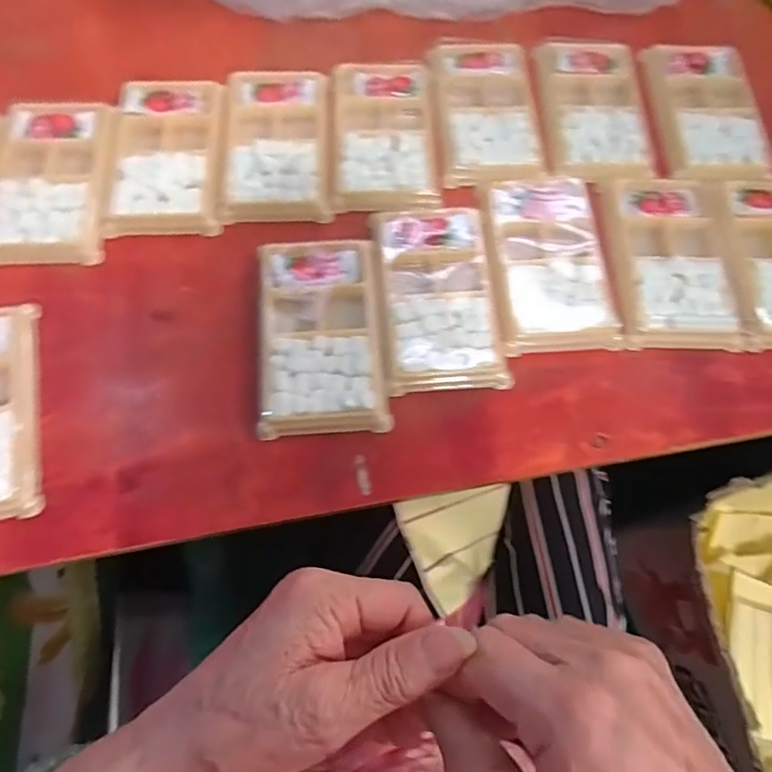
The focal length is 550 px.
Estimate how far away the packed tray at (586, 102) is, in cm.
44.2
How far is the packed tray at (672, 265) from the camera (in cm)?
38.4
